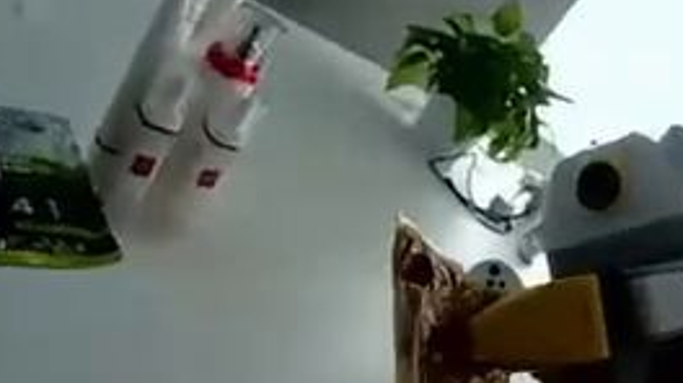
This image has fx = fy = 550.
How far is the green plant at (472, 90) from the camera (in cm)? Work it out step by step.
Physical size ≈ 32.9 cm
Edge pixels: (448, 17), (495, 157)
Size in pixels = √((495 − 448)² + (157 − 17)²) = 148 px
Distance = focal length × physical size ÷ size in pixels = 550 × 32.9 ÷ 148 = 122.3 cm
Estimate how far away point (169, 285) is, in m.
0.328
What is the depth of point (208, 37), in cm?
34.6
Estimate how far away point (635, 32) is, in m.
2.348
